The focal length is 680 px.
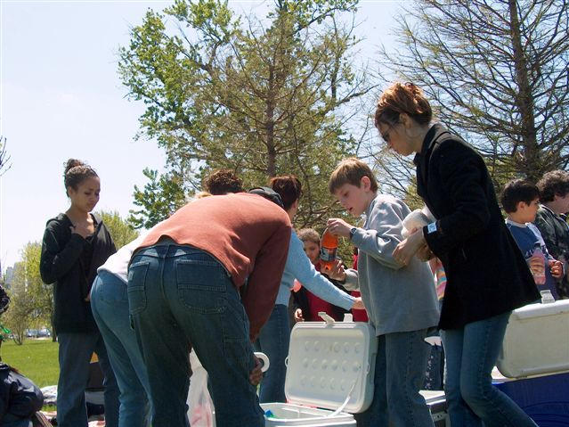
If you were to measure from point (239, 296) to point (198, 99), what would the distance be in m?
12.5

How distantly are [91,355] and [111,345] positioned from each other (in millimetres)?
1169

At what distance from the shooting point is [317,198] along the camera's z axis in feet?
46.3

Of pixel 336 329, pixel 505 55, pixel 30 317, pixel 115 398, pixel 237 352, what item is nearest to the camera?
pixel 237 352

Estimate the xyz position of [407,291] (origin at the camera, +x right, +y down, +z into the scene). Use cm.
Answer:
(61, 39, 338)

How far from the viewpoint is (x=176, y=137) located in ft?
55.9

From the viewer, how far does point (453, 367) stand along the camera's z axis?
3062mm

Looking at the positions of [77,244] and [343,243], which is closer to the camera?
[77,244]

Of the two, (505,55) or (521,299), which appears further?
(505,55)

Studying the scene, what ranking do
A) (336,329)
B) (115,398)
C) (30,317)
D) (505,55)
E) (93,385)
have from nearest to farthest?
(336,329) < (115,398) < (93,385) < (505,55) < (30,317)

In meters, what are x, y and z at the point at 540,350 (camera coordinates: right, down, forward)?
(1.31, 0.71, 3.51)

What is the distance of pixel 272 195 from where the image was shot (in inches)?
135

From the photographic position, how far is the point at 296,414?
3.87m

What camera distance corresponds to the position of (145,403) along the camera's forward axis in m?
3.81

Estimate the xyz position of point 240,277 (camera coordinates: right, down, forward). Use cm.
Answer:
(-16, 24, 252)

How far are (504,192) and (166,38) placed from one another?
21766 mm

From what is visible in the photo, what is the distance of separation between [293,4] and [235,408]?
15.8m

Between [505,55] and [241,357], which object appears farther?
[505,55]

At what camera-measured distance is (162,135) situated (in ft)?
63.0

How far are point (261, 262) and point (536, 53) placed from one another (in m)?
10.4

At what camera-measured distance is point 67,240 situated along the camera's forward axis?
16.2 ft

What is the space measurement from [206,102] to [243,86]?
3.96ft

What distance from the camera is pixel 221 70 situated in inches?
563
